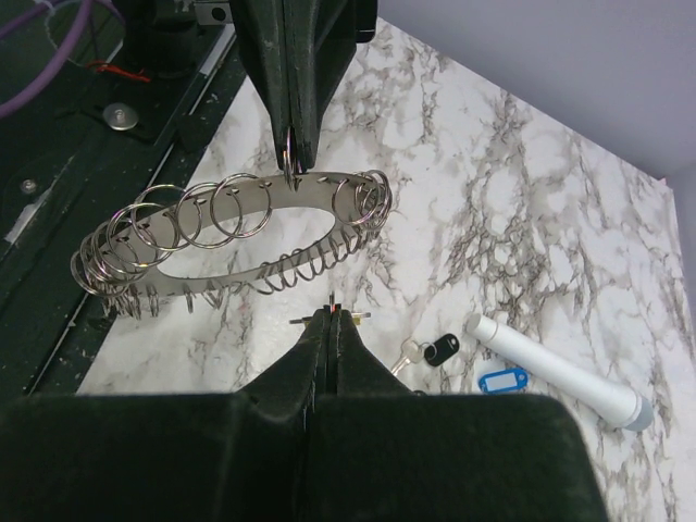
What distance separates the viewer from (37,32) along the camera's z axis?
400mm

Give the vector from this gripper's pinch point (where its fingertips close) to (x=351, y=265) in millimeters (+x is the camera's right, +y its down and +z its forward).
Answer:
(7, -17, 292)

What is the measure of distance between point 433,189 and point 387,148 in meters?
0.07

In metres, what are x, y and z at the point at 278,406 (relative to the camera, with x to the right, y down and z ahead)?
(-0.012, 0.024, 0.071)

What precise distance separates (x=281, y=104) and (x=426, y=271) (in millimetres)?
357

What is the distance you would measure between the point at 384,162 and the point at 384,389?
0.45 m

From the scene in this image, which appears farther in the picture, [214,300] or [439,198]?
[439,198]

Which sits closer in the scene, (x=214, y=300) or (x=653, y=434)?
(x=214, y=300)

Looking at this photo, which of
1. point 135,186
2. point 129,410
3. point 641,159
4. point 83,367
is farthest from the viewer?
point 641,159

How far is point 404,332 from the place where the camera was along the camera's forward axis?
17.17 inches

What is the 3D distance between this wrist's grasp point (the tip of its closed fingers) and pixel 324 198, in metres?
0.04

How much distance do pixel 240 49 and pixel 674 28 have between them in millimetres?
651

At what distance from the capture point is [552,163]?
24.96 inches

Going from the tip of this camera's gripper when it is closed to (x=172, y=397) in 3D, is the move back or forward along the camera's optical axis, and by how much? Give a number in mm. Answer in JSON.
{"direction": "back", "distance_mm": 115}

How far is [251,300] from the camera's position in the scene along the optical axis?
38.8cm

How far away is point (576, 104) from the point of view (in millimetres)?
687

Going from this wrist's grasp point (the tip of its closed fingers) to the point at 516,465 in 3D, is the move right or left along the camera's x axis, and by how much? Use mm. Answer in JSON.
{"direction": "right", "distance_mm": 18}

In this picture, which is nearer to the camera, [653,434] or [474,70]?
[653,434]

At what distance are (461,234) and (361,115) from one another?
18.9 cm

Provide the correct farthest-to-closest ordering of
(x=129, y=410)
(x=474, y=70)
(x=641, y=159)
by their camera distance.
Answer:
(x=641, y=159) > (x=474, y=70) > (x=129, y=410)

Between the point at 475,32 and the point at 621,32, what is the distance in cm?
19.4

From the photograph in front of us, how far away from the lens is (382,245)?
0.47 meters

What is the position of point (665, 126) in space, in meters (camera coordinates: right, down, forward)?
(0.511, -0.222, 0.687)

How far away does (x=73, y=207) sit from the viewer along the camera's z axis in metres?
0.36

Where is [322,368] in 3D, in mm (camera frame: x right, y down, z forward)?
(-6, 24, 96)

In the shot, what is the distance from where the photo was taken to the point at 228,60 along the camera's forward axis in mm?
479

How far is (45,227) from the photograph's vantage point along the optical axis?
1.131 feet
